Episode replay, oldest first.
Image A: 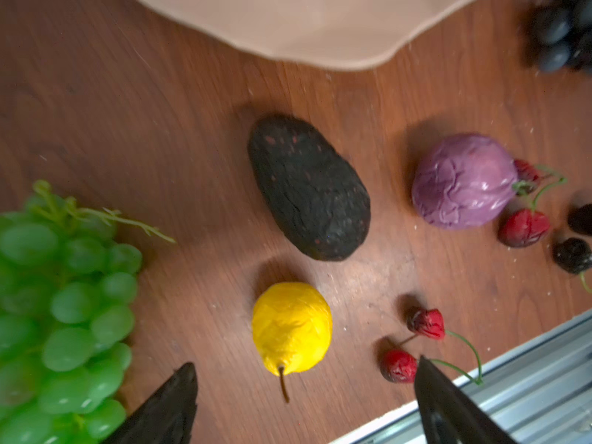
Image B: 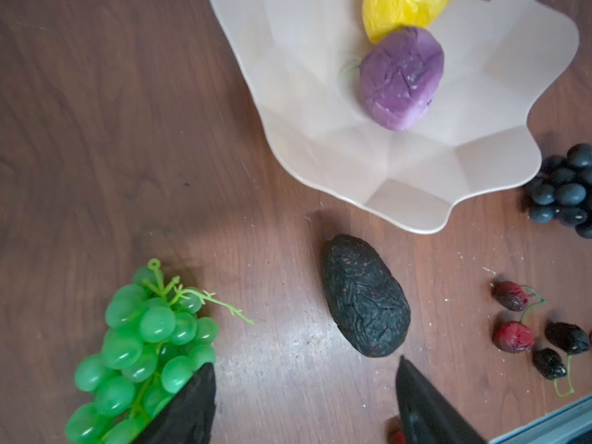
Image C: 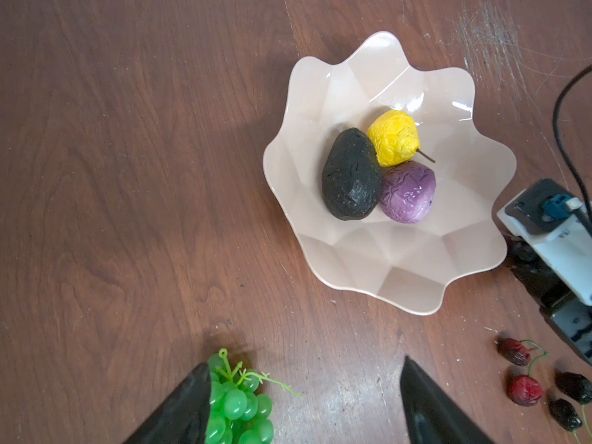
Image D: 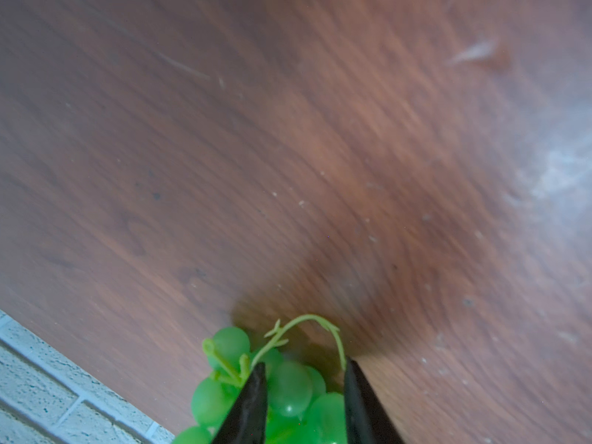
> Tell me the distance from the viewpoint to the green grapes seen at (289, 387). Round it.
approx. 0.09 meters
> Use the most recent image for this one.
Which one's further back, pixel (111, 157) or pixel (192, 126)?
pixel (111, 157)
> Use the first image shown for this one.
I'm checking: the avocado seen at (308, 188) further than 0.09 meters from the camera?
yes
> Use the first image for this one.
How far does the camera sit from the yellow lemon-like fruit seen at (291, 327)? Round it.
approx. 0.14 meters
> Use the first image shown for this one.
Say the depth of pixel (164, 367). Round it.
approx. 0.18 meters
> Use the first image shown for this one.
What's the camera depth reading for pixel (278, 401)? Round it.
approx. 0.20 meters
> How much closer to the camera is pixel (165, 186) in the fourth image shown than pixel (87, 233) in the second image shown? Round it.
0.09 meters
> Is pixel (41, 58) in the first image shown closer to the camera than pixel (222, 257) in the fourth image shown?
no
